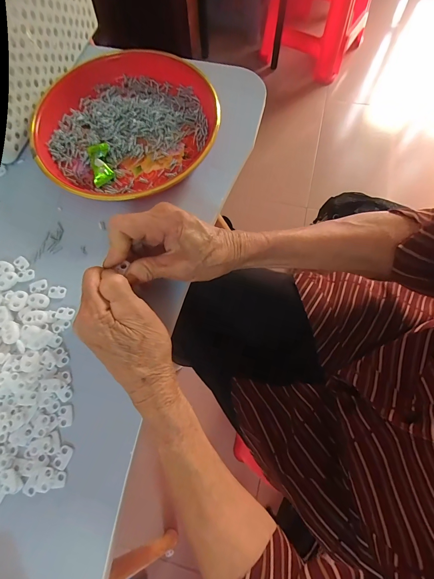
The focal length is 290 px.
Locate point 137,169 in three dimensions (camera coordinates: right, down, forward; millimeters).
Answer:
(-95, -145, 349)

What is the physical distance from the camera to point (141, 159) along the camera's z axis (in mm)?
350

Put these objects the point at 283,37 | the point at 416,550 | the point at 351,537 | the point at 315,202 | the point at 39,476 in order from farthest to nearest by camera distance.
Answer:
the point at 315,202, the point at 283,37, the point at 351,537, the point at 39,476, the point at 416,550

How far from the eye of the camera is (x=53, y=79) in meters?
0.372

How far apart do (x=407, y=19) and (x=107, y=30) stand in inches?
72.08

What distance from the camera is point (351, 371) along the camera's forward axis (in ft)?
1.050

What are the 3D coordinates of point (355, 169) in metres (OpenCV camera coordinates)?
(0.925, -0.802, 1.932)

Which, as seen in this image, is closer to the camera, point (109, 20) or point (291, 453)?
point (291, 453)

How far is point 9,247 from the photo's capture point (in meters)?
0.322

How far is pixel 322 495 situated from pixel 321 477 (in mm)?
16

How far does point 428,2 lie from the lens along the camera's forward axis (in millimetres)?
1791

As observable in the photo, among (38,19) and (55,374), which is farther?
(38,19)

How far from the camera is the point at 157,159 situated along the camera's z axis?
34.9 cm

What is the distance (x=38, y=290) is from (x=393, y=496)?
37.5cm

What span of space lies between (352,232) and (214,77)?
31.0 cm

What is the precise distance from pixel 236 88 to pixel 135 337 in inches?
15.66

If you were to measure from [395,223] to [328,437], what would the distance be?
9.90 inches

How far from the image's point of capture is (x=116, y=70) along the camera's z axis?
0.381 metres

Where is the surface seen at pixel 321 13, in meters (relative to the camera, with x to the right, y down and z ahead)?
(0.563, -1.489, 1.566)

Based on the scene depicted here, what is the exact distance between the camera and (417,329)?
1.188ft

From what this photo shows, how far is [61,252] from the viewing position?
12.60 inches

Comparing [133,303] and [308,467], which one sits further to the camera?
[308,467]

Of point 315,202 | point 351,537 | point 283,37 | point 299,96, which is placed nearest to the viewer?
point 351,537
